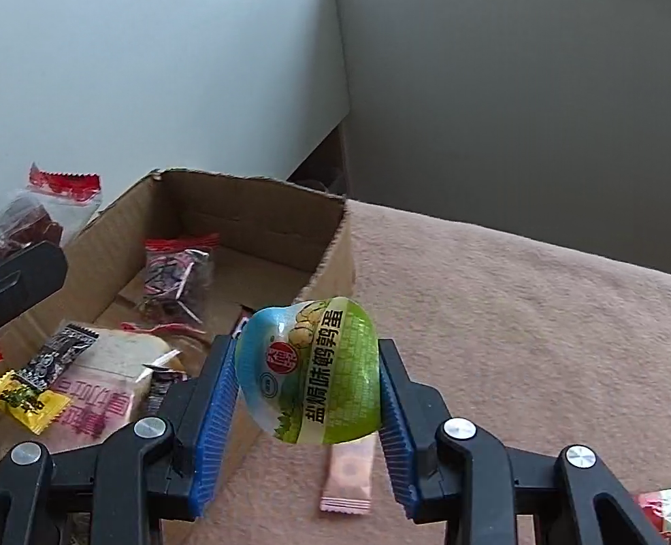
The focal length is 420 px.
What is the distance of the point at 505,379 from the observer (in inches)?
8.28

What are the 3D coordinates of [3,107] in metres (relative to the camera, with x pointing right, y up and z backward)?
(-0.236, 0.114, -0.212)

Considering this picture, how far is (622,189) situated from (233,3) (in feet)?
2.175

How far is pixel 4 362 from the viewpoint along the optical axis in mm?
200

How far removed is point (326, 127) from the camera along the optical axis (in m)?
0.680

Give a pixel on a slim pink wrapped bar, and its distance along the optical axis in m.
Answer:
[348, 476], 0.180 m

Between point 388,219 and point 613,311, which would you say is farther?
point 388,219

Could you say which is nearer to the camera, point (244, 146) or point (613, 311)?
point (613, 311)

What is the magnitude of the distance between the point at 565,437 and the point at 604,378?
46mm

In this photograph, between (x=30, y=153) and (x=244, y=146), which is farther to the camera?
(x=244, y=146)

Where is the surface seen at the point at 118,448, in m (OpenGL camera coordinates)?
(-0.041, -0.035, -0.069)

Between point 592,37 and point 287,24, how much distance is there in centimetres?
44.9

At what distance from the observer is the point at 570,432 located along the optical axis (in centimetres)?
18.2

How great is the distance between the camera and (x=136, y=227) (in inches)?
11.11

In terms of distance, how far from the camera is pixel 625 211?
61.1 centimetres

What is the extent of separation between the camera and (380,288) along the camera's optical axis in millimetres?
266

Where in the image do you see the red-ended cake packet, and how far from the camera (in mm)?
(24,221), 108 mm

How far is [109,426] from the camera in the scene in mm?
164
